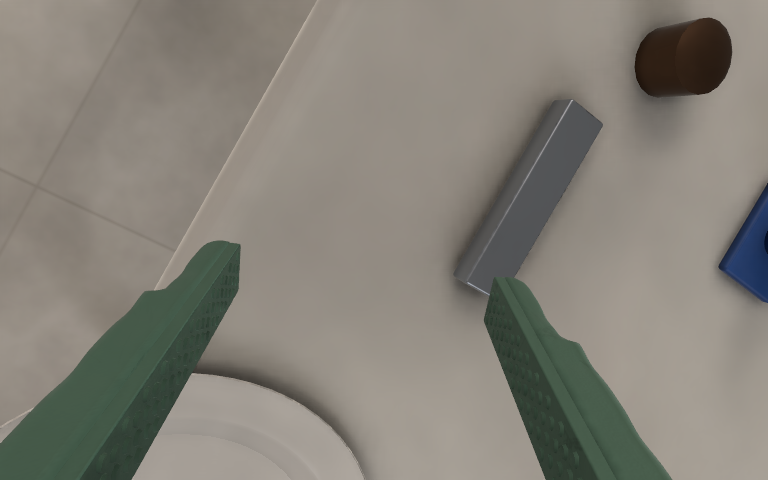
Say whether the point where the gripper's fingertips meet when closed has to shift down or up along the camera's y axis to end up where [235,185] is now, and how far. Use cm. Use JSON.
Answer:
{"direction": "up", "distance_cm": 4.2}

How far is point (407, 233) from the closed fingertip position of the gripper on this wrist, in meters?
0.128

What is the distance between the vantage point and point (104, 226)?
0.954 metres

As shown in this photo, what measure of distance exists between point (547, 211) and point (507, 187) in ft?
0.087

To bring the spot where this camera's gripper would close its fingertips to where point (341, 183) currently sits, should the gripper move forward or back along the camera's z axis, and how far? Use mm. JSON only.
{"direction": "forward", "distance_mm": 108}

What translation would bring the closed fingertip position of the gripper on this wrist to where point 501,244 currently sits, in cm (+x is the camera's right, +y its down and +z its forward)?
(7.3, -1.1, 12.5)

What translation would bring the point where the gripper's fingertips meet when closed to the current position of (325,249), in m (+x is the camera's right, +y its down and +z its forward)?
(-0.026, -0.009, 0.113)

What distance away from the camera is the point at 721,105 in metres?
0.343

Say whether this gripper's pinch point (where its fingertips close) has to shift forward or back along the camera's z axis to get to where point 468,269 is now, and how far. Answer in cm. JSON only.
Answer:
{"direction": "forward", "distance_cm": 12.6}

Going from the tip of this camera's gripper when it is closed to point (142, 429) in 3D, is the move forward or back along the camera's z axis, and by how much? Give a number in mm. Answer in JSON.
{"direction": "back", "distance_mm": 71}

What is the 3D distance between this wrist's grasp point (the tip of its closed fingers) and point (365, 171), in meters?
0.122

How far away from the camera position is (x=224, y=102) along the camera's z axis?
3.191 feet

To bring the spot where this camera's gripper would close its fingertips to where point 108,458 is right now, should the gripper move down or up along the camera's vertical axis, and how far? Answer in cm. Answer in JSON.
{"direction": "down", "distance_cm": 2.0}

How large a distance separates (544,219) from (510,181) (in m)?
0.029

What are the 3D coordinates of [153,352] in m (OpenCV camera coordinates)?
(-0.046, 0.023, 0.103)

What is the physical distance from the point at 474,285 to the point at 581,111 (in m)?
0.115

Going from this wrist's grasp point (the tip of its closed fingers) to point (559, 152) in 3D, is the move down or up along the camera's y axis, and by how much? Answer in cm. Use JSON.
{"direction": "up", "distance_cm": 6.4}

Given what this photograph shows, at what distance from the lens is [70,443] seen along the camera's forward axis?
3.08 inches

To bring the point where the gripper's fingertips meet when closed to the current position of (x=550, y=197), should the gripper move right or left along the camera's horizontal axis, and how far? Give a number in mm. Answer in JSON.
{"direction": "right", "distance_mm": 101}

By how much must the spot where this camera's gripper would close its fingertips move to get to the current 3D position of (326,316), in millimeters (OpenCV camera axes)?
(-26, 29, 121)
